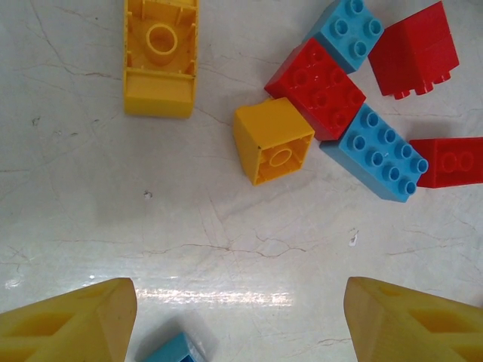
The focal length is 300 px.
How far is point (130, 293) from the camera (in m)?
0.090
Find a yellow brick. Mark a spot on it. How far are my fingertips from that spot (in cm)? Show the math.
Where the fingertips would meet: at (239, 293), depth ≈ 9.3 cm
Yellow brick: at (274, 136), depth ≈ 14.3 cm
Forward = object depth − fingertip depth = 14.3 − 9.3 = 5.0 cm
Right of the fingertips ≈ 1.7 cm
Down from the fingertips ≈ -5.7 cm
Straight-line distance = √(forward² + right² + down²) = √(5.0² + 1.7² + (-5.7)²) = 7.8 cm
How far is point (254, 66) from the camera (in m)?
0.167
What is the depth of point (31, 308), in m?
0.071
